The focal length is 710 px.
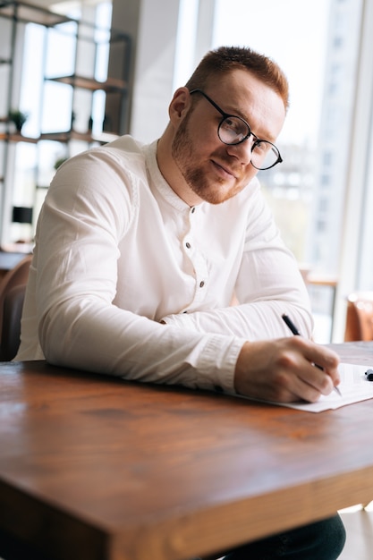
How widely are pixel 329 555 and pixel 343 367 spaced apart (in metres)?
0.35

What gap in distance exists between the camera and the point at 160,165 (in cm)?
165

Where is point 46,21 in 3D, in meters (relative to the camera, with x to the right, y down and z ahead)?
(-1.51, -2.77, 7.68)

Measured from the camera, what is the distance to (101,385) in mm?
1059

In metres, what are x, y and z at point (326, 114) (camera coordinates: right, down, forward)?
(1.18, -1.38, 5.99)

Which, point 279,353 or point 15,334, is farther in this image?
point 15,334

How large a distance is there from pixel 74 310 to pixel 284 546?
56 cm

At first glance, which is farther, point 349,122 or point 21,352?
point 349,122

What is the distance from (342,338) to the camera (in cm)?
592

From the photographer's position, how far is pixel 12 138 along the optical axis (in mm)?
8125

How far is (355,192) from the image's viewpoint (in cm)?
593

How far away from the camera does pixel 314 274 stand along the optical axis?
6.04 m

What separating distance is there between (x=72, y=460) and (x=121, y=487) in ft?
0.28

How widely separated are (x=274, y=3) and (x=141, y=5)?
1146mm

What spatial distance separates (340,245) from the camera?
6.02 metres

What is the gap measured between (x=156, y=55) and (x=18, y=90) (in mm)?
4045

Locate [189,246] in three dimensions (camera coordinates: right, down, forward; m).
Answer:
(0.01, -0.08, 1.66)

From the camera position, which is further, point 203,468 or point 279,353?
point 279,353

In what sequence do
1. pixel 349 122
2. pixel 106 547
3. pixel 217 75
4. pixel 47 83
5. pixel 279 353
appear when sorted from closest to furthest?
pixel 106 547 → pixel 279 353 → pixel 217 75 → pixel 349 122 → pixel 47 83

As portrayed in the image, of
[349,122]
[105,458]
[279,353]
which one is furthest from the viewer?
[349,122]

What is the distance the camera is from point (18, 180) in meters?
9.49

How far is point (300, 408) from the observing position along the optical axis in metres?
1.02

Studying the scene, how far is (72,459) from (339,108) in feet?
18.8
